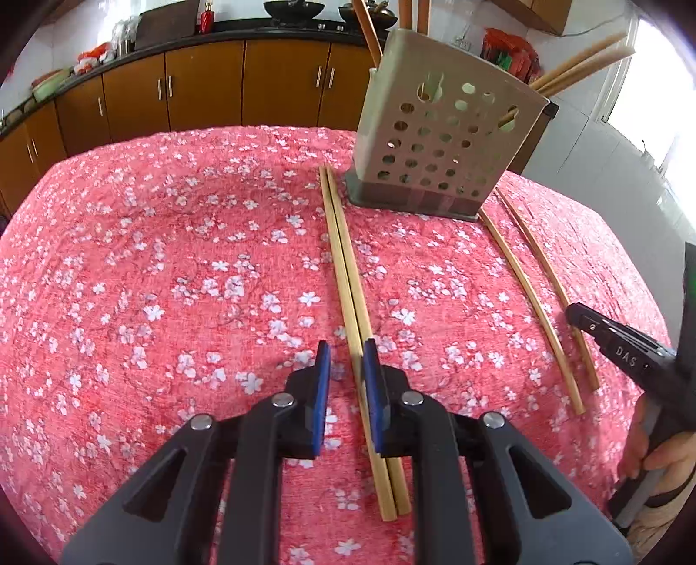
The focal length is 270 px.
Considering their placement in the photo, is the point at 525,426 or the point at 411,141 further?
the point at 411,141

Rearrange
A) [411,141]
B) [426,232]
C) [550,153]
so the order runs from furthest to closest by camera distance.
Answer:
[550,153] → [426,232] → [411,141]

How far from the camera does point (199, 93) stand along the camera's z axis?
0.85 metres

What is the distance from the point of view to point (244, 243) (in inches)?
6.49

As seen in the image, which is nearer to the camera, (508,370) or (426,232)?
(508,370)

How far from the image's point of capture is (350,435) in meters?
0.11

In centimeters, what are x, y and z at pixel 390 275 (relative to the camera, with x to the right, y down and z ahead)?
(2.8, -0.5, 17.1)

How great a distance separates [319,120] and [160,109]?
807 mm

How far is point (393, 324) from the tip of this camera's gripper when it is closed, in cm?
3.5

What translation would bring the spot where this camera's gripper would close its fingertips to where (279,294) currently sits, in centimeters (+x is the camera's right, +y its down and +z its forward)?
(-3.7, -2.9, 1.6)

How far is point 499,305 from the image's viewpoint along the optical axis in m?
0.17

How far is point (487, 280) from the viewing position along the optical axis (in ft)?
0.62

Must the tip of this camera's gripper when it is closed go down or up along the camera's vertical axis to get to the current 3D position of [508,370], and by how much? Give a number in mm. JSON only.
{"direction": "down", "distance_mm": 21}

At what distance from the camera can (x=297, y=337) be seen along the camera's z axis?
0.13 m

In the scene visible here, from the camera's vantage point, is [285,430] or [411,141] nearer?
[285,430]

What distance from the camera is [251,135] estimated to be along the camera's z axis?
25.8 cm

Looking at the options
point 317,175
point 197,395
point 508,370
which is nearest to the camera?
point 197,395

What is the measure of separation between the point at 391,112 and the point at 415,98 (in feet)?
0.06

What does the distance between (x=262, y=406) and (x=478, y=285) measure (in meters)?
0.17

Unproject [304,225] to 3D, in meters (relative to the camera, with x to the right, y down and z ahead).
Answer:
(-0.030, -0.041, 0.184)

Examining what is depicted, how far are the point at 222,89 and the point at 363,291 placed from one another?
4.165ft

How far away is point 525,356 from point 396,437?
0.14 metres

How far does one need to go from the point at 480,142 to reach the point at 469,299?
4.71 inches

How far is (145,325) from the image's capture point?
116 millimetres

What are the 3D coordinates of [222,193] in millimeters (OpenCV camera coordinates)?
(-100, -73, 191)

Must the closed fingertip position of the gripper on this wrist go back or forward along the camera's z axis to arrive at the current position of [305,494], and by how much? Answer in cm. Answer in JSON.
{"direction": "back", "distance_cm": 4.3}

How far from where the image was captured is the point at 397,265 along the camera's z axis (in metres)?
0.18
